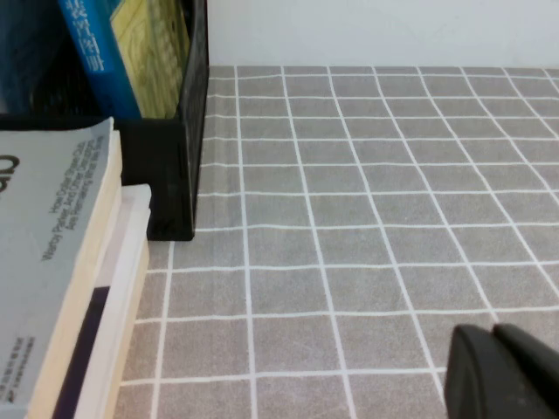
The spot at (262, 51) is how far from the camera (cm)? 57.5 centimeters.
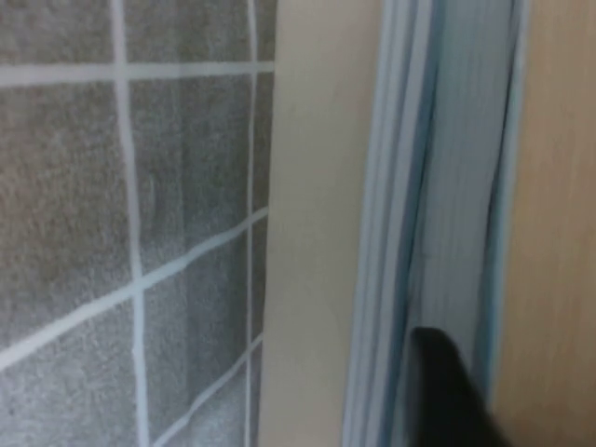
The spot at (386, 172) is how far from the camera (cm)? 12.2 centimeters.
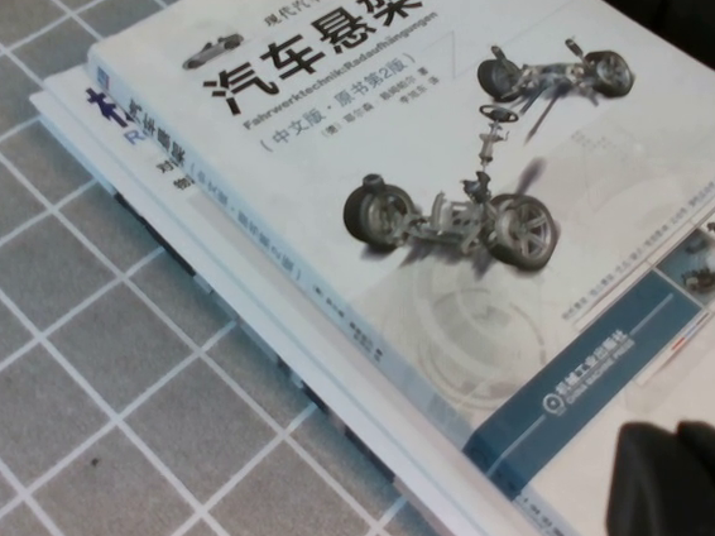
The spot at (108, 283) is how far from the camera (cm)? 31.4 centimeters.
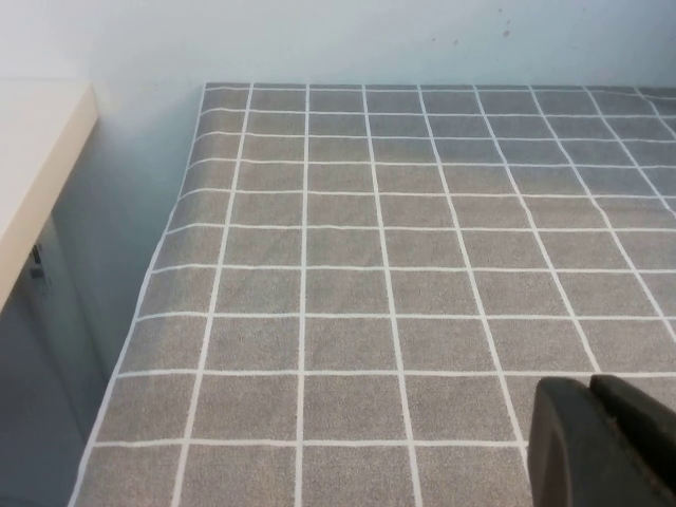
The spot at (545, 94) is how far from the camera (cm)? 57.2 centimeters.
